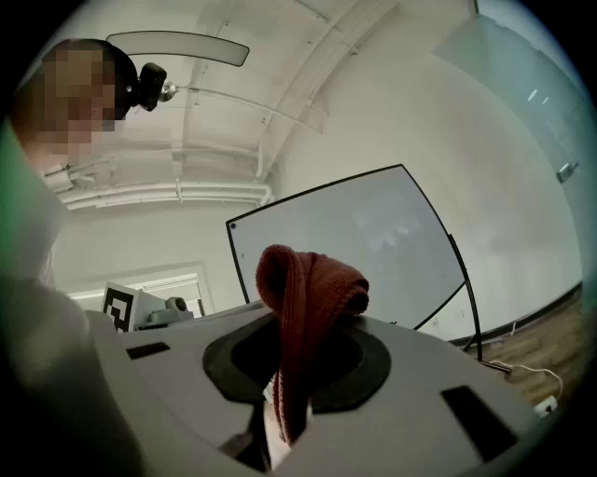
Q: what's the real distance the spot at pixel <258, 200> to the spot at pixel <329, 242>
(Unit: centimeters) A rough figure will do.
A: 211
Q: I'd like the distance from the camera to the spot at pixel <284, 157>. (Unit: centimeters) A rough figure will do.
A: 242
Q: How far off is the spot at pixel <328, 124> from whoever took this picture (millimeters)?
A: 1575
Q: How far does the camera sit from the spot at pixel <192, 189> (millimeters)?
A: 1596
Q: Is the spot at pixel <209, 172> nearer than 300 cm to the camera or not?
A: Yes.
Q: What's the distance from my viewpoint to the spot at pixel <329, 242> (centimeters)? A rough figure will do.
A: 67
